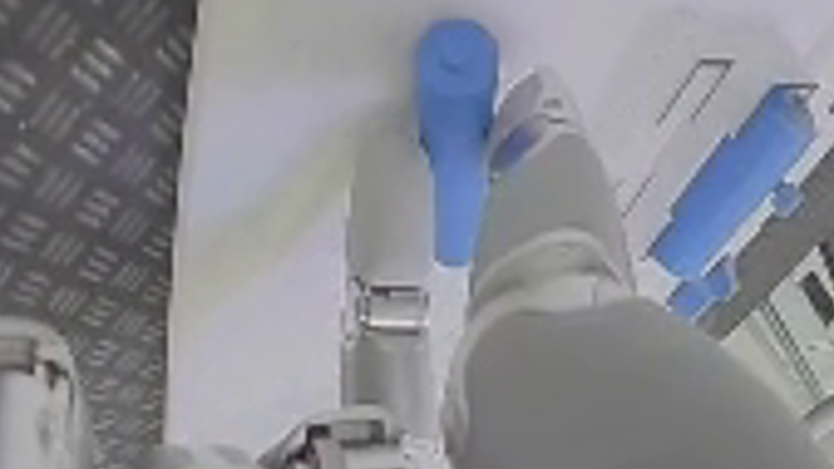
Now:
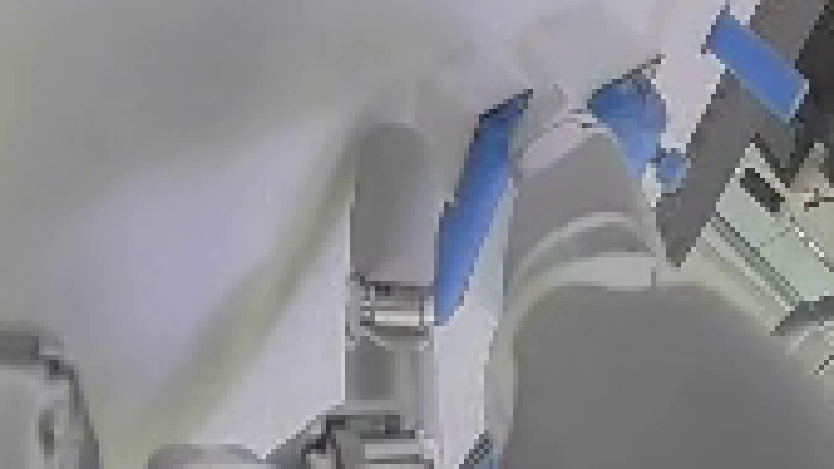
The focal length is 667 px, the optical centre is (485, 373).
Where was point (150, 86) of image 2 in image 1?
out of view
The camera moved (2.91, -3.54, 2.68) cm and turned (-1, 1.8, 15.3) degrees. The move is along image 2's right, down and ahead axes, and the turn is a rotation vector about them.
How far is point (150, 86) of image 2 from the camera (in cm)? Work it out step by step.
Match in image 1: out of view, so can't triangulate
Depth ~ 7.4 cm
